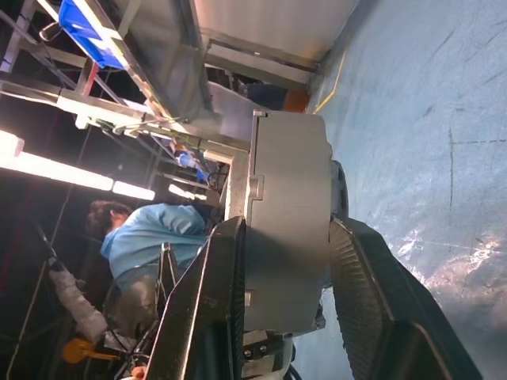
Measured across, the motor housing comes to 2.5 cm.
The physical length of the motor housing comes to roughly 7.7 cm.
